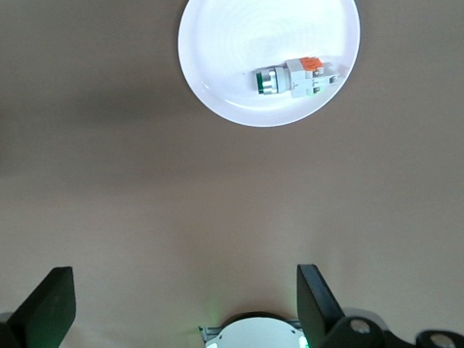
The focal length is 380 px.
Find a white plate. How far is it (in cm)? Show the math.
Pixel: (272, 6)
Endpoints: (178, 38), (359, 38)
Span in pixels = 359 - 178 = 181 px
Actual span ~ 18.5 cm
Distance from the camera = focal length * actual span / span in pixels = 380 * 18.5 / 181 = 38.8 cm
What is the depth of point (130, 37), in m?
0.402
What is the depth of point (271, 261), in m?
0.567
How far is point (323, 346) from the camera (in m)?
0.096
